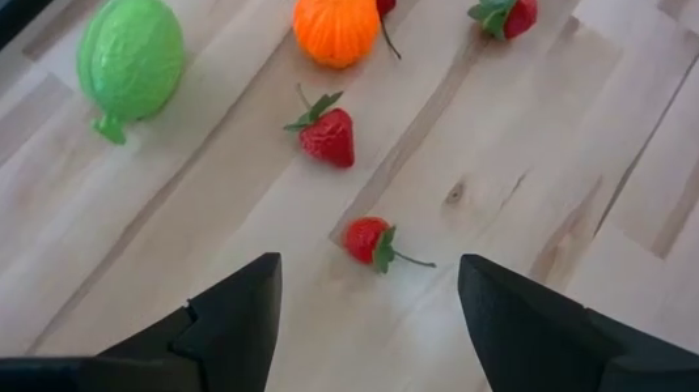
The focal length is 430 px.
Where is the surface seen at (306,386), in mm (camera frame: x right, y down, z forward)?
(-23, 104, 230)

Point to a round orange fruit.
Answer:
(335, 20)

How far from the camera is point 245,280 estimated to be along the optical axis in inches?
3.38

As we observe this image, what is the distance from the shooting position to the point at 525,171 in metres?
0.27

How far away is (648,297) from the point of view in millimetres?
259

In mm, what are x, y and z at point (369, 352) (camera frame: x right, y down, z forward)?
(11, 88, 237)

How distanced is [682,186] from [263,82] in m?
0.27

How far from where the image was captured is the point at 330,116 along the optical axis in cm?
23.5

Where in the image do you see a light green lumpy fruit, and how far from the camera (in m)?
(131, 55), 0.215 m

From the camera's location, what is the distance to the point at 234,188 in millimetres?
248

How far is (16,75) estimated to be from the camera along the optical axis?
0.25 m

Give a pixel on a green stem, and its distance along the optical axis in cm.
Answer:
[385, 254], 23.8 cm

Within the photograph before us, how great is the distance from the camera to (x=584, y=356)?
6.2 centimetres

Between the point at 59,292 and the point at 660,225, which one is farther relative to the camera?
the point at 660,225

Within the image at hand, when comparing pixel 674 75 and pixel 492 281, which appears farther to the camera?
pixel 674 75

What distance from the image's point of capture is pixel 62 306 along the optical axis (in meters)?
0.23

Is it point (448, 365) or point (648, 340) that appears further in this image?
point (448, 365)

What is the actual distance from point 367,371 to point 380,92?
0.549 ft

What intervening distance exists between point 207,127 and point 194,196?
0.142ft

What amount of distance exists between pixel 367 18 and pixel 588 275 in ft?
0.66
